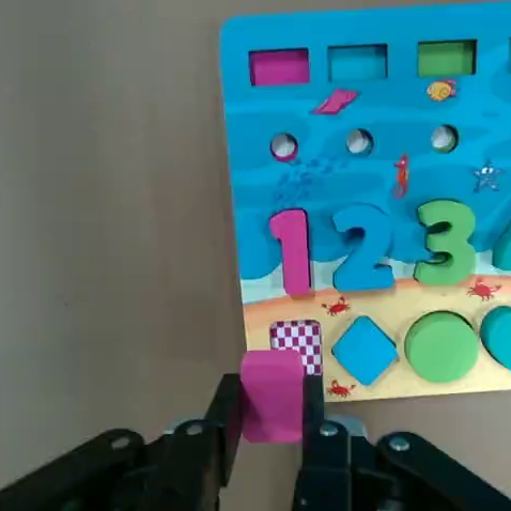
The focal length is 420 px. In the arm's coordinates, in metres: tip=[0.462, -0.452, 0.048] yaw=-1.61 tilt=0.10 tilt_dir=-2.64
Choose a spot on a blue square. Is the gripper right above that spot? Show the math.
Blue square: at (364, 350)
Spot straight below the gripper: (273, 396)
Gap right in the image ≈ 0.042 m
Gap up in the image ≈ -0.001 m
Image right, in the arm's axes = (cos(yaw), sin(yaw)) = (cos(-1.61), sin(-1.61)) = (-0.039, -0.999)
Image up, in the arm's axes = (-sin(yaw), cos(yaw)) = (0.999, -0.039)
Move = gap right × image right + gap up × image up = 0.042 × (-0.039, -0.999) + (-0.001) × (0.999, -0.039) = (-0.003, -0.042) m
Target = tip + move = (0.462, -0.452) + (-0.003, -0.042) = (0.459, -0.494) m
Distance to move = √((-0.003)² + (-0.042)²) = 0.042 m
Lined up (within 0.02 m)? 0.042 ≥ 0.02, so no
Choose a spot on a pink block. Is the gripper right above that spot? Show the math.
Pink block: at (271, 374)
Spot straight below the gripper: (273, 396)
Gap right in the image ≈ -0.001 m
Gap up in the image ≈ 0.013 m
Image right, in the arm's axes = (cos(yaw), sin(yaw)) = (cos(-1.61), sin(-1.61)) = (-0.039, -0.999)
Image up, in the arm's axes = (-sin(yaw), cos(yaw)) = (0.999, -0.039)
Move = gap right × image right + gap up × image up = -0.001 × (-0.039, -0.999) + 0.013 × (0.999, -0.039) = (0.013, 0.000) m
Target = tip + move = (0.462, -0.452) + (0.013, 0.000) = (0.475, -0.452) m
Distance to move = √(0.013² + 0.000²) = 0.013 m
Lined up (within 0.02 m)? 0.013 < 0.02, so yes
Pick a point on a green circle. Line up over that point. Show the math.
Green circle: at (442, 344)
Spot straight below the gripper: (273, 396)
Gap right in the image ≈ 0.080 m
Gap up in the image ≈ 0.001 m
Image right, in the arm's axes = (cos(yaw), sin(yaw)) = (cos(-1.61), sin(-1.61)) = (-0.039, -0.999)
Image up, in the arm's axes = (-sin(yaw), cos(yaw)) = (0.999, -0.039)
Move = gap right × image right + gap up × image up = 0.080 × (-0.039, -0.999) + 0.001 × (0.999, -0.039) = (-0.002, -0.080) m
Target = tip + move = (0.462, -0.452) + (-0.002, -0.080) = (0.460, -0.532) m
Distance to move = √((-0.002)² + (-0.080)²) = 0.080 m
Lined up before moving (within 0.02 m)? 0.080 ≥ 0.02, so no
